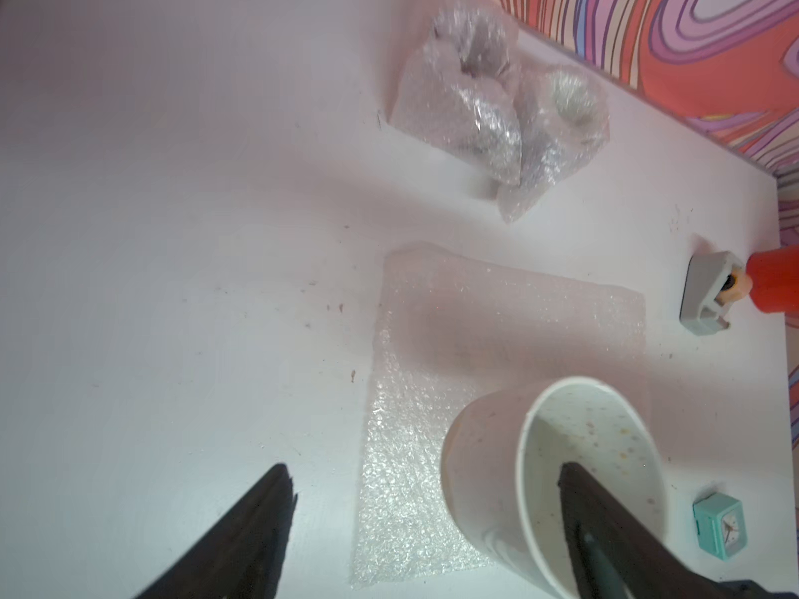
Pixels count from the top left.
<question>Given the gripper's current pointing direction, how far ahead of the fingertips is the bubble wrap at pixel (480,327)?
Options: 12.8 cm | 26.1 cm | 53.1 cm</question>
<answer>26.1 cm</answer>
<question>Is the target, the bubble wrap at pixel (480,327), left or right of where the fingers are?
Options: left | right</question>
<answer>right</answer>
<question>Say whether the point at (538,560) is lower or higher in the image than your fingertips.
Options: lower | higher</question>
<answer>lower</answer>
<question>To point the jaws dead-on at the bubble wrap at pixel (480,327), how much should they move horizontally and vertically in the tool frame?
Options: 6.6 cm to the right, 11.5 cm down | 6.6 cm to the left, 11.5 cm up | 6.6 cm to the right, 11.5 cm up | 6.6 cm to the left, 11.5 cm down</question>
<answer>6.6 cm to the right, 11.5 cm down</answer>
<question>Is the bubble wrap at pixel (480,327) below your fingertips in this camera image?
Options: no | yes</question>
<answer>no</answer>
